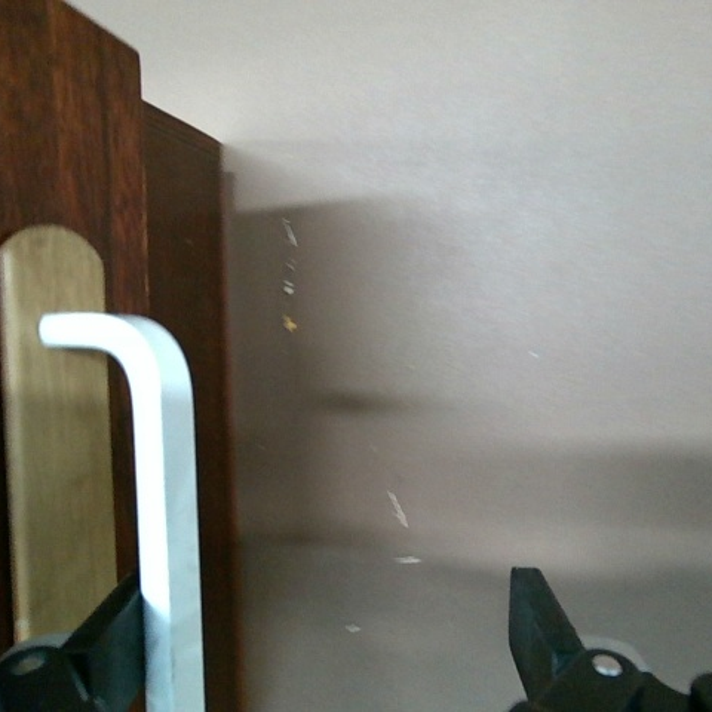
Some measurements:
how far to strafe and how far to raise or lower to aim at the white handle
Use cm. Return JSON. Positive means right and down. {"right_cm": -4.1, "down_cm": -6.8}
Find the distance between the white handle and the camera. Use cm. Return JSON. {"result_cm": 12.6}
